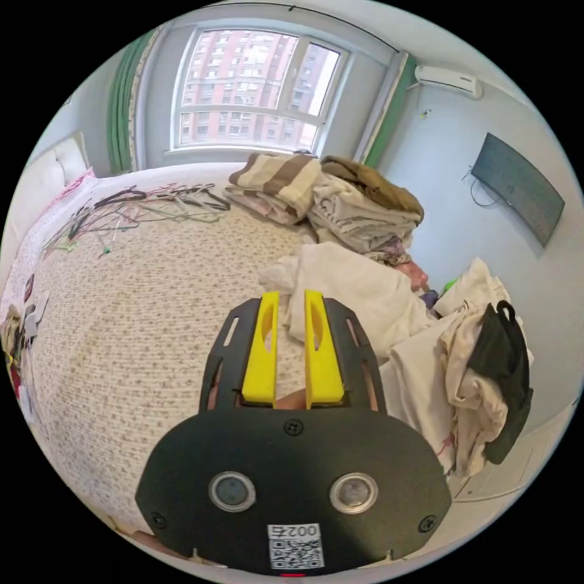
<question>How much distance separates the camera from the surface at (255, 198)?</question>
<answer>67.0 centimetres from the camera.</answer>
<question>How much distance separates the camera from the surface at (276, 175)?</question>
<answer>60.9 centimetres from the camera.</answer>
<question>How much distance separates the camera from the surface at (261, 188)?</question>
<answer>61.3 centimetres from the camera.</answer>
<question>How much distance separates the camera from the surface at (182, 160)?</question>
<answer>125.4 centimetres from the camera.</answer>
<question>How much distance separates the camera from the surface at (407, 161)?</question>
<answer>178.0 centimetres from the camera.</answer>
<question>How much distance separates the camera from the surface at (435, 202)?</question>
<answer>161.6 centimetres from the camera.</answer>
